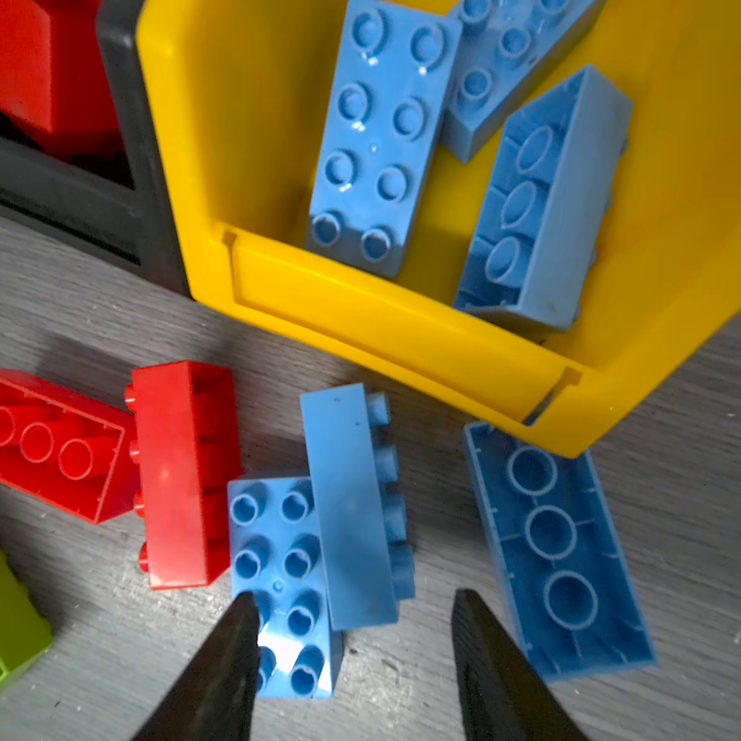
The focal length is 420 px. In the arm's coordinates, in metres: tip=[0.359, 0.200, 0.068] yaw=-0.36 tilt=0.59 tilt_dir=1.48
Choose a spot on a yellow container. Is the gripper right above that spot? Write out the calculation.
Yellow container: pixel (402, 334)
Spot straight below the gripper: (368, 576)
Gap right in the picture ≈ 0.011 m
Gap up in the picture ≈ 0.062 m
Picture right, in the arm's axes = (cos(yaw), sin(yaw)) = (cos(-0.36), sin(-0.36)) = (0.936, -0.352)
Picture up, in the arm's axes = (-sin(yaw), cos(yaw)) = (0.352, 0.936)
Move = gap right · picture right + gap up · picture up = 0.011 · (0.936, -0.352) + 0.062 · (0.352, 0.936) = (0.032, 0.054) m
Target = tip + move = (0.359, 0.200) + (0.032, 0.054) = (0.391, 0.254) m
Distance to move = √(0.032² + 0.054²) = 0.063 m
Lined up (within 0.02 m)? 0.063 ≥ 0.02, so no
